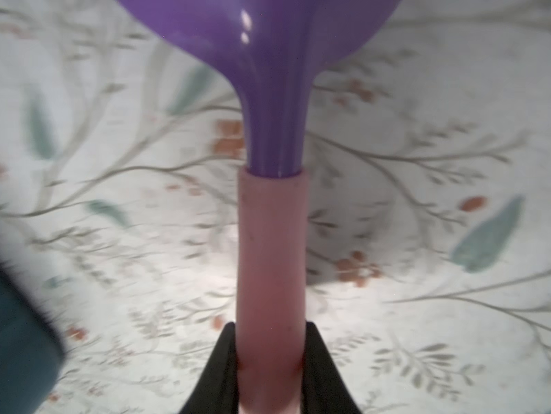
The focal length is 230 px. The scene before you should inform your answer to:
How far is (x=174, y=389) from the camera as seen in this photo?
158 mm

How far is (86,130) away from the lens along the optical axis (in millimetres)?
99

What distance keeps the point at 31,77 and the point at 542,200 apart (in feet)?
0.686

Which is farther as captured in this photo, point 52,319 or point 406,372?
point 52,319

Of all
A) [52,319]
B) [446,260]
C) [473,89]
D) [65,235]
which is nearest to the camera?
[473,89]

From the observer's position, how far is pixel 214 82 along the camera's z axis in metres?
0.086

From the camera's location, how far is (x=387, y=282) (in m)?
0.106

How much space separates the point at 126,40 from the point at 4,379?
0.179 meters

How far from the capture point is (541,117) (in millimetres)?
79

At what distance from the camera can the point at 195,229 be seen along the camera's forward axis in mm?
109

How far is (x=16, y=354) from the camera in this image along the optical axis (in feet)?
0.438

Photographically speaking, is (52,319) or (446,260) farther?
(52,319)

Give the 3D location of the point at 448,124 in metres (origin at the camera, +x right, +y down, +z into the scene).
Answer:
(0.062, -0.028, 0.083)

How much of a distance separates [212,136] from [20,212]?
0.119 metres

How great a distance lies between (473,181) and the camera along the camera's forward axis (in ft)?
0.285

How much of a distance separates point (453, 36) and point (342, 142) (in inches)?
1.76

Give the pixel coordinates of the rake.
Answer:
(272, 250)

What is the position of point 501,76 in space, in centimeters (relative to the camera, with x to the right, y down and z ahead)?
(7.5, -4.0, 7.6)
